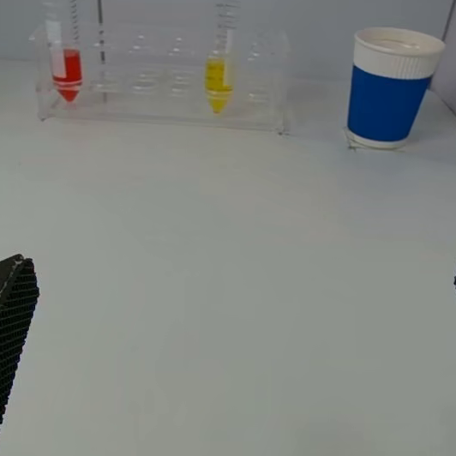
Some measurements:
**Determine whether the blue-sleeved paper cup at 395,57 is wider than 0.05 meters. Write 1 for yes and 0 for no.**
1

